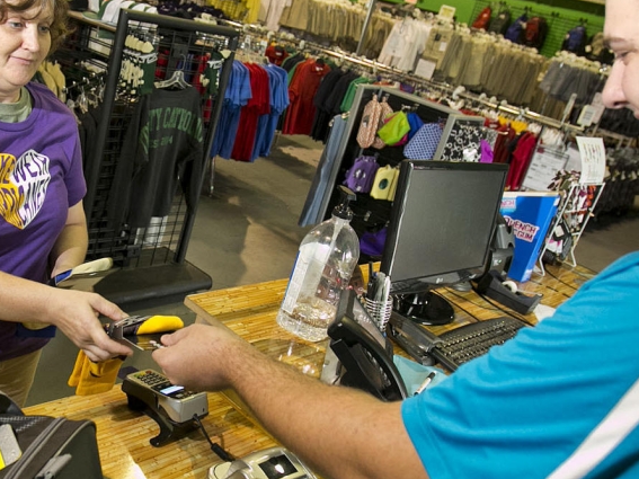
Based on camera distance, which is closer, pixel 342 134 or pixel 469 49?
pixel 342 134

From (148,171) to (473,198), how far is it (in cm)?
203

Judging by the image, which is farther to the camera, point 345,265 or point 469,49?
point 469,49

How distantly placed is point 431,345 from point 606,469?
1456 millimetres

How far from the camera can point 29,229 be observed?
1633 millimetres

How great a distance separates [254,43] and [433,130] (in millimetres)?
2906

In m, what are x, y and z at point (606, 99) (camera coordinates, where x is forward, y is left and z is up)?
(0.83, -0.39, 0.19)

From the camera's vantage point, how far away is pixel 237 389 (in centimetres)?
94

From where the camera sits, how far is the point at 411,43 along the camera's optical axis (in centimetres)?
975

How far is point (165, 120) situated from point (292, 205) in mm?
2855

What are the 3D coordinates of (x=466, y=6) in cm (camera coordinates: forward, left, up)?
(1239, -299, 477)

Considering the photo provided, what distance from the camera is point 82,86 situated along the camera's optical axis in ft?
11.4

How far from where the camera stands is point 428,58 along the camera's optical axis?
983 cm

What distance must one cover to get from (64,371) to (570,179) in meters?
2.76

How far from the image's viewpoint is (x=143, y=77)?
3252 millimetres

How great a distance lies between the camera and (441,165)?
2012 mm

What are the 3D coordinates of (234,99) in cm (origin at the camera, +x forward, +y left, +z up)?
(511, 70, 116)

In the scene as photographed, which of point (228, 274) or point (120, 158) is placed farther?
point (228, 274)

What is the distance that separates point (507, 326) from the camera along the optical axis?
2312 mm

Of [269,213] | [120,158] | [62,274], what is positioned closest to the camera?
[62,274]

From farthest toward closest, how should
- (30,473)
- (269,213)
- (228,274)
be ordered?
(269,213) > (228,274) > (30,473)

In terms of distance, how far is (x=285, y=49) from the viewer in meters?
6.96

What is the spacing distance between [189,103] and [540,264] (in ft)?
6.88
